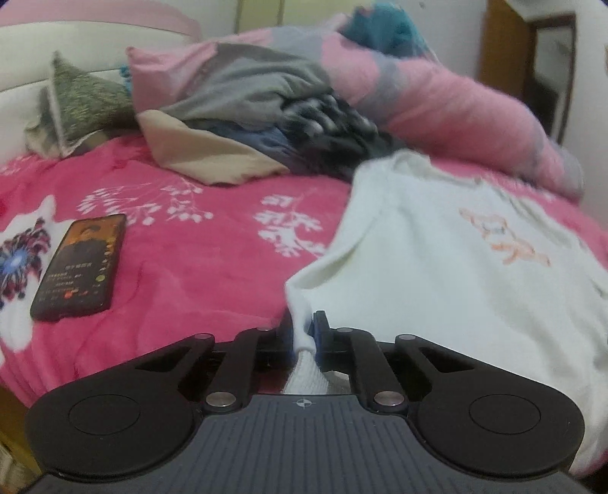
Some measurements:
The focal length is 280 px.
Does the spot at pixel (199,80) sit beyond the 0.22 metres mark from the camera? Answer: Yep.
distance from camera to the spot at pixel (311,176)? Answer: In camera coordinates, the spot at pixel (311,176) has a depth of 0.456 metres.
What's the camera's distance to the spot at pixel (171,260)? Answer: Relative to the camera, the spot at pixel (171,260) sits at a depth of 0.215 metres.
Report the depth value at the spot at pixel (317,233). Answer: The z-distance from the camera to the spot at pixel (317,233) is 0.288 metres.
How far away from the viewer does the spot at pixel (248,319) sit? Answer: In camera coordinates, the spot at pixel (248,319) has a depth of 0.171 metres.
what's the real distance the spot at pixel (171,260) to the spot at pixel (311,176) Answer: Going straight from the spot at pixel (171,260) to the spot at pixel (311,176) covers 0.298 metres.
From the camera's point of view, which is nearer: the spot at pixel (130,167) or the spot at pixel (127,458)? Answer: Between the spot at pixel (127,458) and the spot at pixel (130,167), the nearer to the camera turns out to be the spot at pixel (127,458).
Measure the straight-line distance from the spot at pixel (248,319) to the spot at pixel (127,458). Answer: The distance of the spot at pixel (248,319) from the spot at pixel (127,458) is about 0.135 metres.
